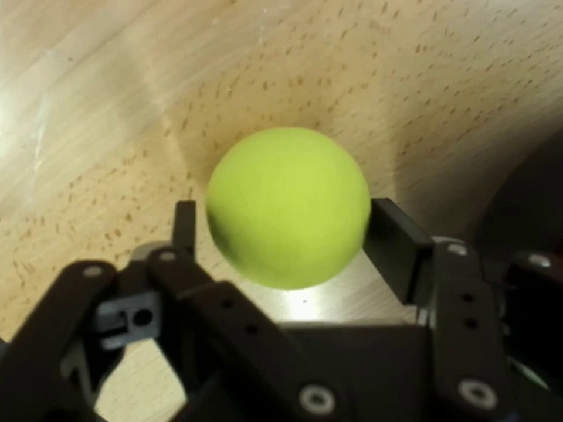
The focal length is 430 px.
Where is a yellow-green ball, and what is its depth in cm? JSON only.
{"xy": [288, 207], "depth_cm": 13.5}
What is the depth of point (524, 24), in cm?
16.8
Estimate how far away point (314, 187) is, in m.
0.137
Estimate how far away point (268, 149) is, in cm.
14.3
